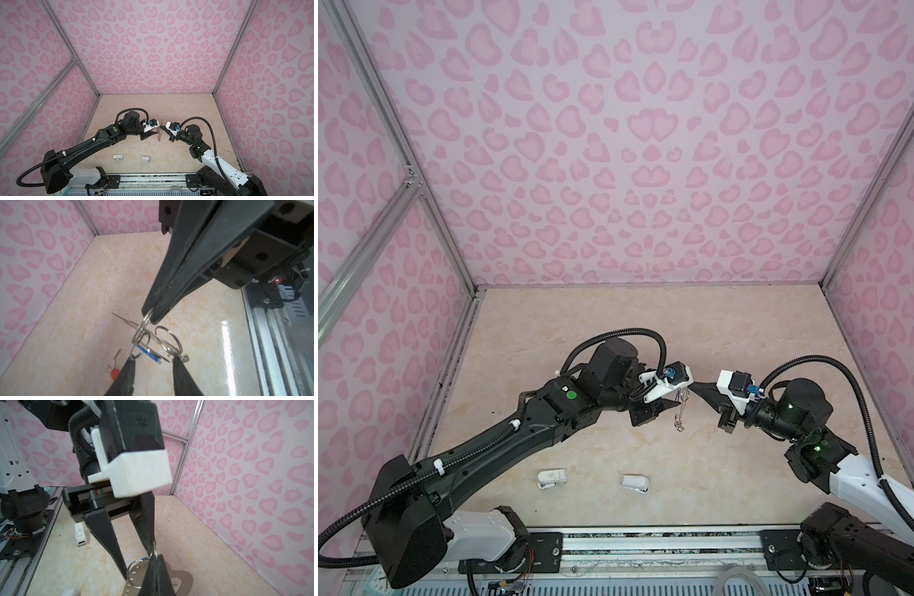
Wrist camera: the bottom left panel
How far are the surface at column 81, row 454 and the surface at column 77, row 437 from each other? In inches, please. 1.3 in
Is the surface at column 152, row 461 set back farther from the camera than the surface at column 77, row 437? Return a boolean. false
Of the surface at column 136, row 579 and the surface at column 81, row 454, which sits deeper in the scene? the surface at column 81, row 454
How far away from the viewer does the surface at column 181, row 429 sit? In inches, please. 29.7 in
